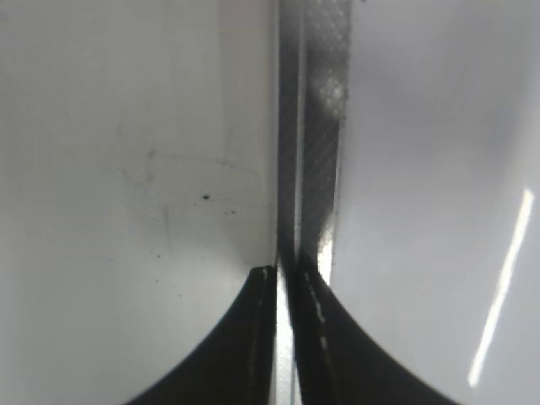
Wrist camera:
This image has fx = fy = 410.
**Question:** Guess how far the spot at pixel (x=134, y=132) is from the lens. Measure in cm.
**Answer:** around 10.7 cm

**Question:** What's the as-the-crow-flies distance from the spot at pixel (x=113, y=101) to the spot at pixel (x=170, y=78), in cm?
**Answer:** around 1.6 cm

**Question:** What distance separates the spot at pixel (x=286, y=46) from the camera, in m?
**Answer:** around 0.098 m

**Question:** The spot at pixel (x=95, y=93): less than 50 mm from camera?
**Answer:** no

